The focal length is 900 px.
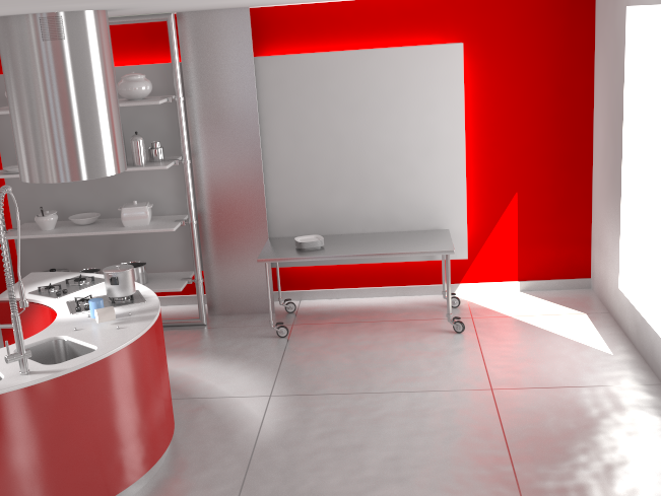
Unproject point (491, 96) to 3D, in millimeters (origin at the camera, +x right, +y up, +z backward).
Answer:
(1367, 1280, -7729)

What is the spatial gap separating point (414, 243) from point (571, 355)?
1518mm

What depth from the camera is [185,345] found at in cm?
726

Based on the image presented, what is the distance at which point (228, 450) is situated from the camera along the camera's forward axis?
212 inches

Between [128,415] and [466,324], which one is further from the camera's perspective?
[466,324]

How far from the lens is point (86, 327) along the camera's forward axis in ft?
16.6

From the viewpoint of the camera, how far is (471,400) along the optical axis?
5.88 metres

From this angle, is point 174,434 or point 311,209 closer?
point 174,434

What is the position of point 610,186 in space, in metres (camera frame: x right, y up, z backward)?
(2.21, 0.49, -7.20)

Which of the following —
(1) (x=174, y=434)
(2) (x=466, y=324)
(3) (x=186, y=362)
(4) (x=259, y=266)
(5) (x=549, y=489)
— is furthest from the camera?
(4) (x=259, y=266)

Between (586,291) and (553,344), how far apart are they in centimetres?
138

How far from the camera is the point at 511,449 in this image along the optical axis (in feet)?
17.0

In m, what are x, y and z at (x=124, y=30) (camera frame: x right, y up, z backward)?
(-1.78, 1.87, -7.79)

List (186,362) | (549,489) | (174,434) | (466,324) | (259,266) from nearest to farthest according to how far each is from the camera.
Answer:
(549,489), (174,434), (186,362), (466,324), (259,266)

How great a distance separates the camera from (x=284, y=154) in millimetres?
7657

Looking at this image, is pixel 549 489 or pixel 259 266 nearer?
pixel 549 489

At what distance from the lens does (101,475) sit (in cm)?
464

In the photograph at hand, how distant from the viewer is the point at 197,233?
755 cm

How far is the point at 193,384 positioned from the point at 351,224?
214 centimetres

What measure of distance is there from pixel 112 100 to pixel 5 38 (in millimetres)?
677

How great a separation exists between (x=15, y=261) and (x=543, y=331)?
15.8 ft

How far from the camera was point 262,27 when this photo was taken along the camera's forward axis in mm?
7709

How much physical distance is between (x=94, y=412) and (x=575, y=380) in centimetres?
324
